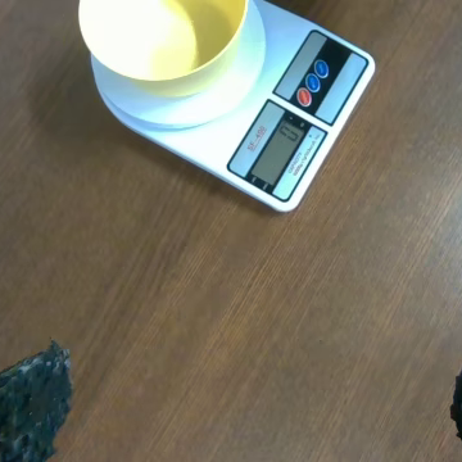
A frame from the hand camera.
Which way to the blue TARE button located at (321, 66) from the tool tip, left or right? -> right
What distance lies between the pale-yellow bowl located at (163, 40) and the tips of the gripper? -> 31.0 centimetres
fingertips to the blue TARE button located at (321, 66), forward component along the gripper's axis only? -> 29.6 centimetres
